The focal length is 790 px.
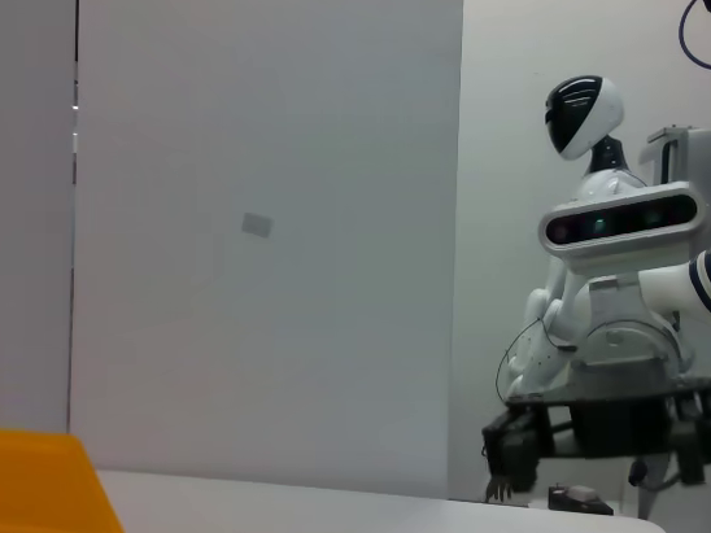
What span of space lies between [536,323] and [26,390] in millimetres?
1331

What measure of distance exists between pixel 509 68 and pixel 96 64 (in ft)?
5.57

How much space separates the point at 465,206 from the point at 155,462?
166.7cm

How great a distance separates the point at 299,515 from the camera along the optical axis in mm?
701

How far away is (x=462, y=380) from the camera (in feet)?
7.82

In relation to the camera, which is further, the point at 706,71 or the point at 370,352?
the point at 706,71

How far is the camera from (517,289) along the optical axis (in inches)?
92.75

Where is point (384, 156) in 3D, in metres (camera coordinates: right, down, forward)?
(0.029, -0.108, 0.772)

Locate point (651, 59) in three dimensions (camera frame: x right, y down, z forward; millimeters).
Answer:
(840, -590, 2264)

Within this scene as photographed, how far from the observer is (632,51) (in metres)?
2.27

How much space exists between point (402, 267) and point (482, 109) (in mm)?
1647

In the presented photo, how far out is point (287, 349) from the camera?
792mm

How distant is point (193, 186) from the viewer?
2.632 ft

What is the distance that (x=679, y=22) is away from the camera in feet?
7.42

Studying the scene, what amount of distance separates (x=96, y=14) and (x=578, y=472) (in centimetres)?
201.9

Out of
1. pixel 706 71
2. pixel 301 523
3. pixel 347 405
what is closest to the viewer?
pixel 301 523

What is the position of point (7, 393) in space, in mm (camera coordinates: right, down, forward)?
(-358, 131, 819)

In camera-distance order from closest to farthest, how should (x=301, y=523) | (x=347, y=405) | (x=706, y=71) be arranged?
(x=301, y=523), (x=347, y=405), (x=706, y=71)

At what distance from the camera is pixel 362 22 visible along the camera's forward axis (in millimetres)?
771

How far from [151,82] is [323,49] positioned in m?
0.18

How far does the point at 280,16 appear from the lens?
783mm

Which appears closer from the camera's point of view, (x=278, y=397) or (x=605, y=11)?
(x=278, y=397)

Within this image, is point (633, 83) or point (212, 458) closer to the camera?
point (212, 458)
